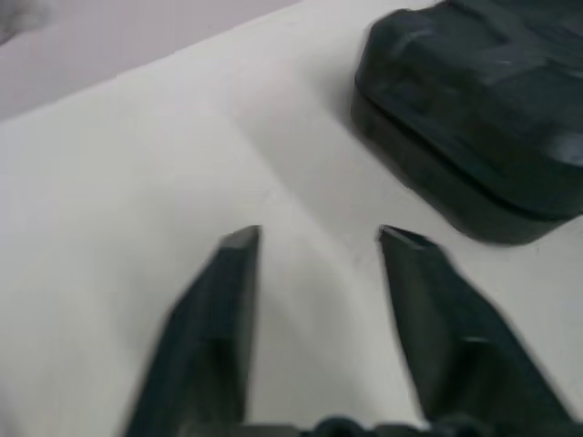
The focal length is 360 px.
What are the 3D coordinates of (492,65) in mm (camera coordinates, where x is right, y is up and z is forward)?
(82, 63, 145)

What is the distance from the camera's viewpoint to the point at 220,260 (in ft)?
0.25

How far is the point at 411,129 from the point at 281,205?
0.07 m

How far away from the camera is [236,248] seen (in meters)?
0.08

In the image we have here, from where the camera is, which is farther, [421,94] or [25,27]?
[25,27]

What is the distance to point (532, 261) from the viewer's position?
0.16 m

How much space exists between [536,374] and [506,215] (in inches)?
4.08

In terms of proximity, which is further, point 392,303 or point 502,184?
point 502,184

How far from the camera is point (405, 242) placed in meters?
0.09

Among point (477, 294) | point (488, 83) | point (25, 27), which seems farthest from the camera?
point (25, 27)

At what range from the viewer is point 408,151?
0.18 metres

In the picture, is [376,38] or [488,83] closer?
[488,83]

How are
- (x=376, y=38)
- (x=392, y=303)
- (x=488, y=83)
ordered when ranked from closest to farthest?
(x=392, y=303)
(x=488, y=83)
(x=376, y=38)

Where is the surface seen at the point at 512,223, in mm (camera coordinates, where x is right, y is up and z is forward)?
(94, -2, 151)

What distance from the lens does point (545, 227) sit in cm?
14.9

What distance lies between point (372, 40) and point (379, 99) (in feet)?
0.09

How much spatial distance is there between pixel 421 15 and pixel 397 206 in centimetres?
9.0

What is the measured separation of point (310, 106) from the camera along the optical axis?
8.06 inches

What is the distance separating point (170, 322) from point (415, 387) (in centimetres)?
5.5

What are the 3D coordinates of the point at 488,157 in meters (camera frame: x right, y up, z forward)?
(0.080, 0.025, 0.145)

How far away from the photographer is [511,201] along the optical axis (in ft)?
0.48

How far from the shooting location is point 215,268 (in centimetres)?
7.4

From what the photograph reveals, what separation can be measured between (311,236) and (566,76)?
12.2cm
